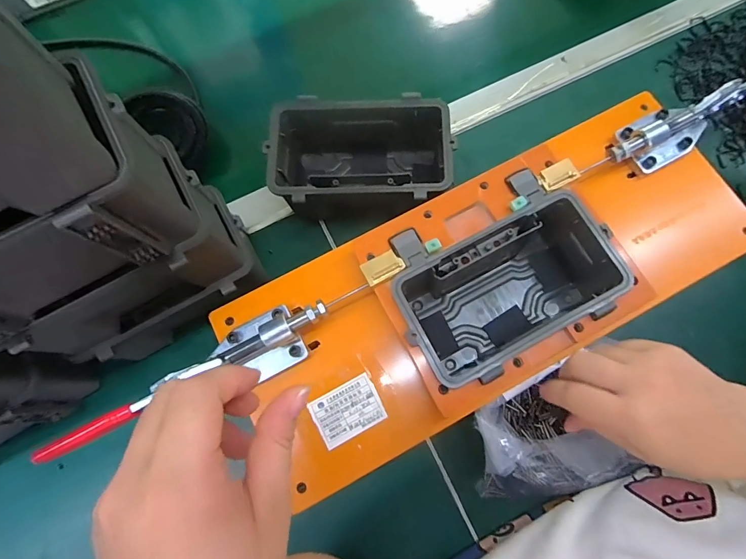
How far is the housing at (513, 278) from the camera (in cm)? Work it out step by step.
Opposite edges: (408, 337), (597, 223)
Actual span: about 19.5 cm
Apparent span = sqrt((597 - 408)^2 + (337 - 223)^2) = 221 px
Focal length: about 390 px
Depth = focal length * actual span / apparent span = 390 * 19.5 / 221 = 34.4 cm
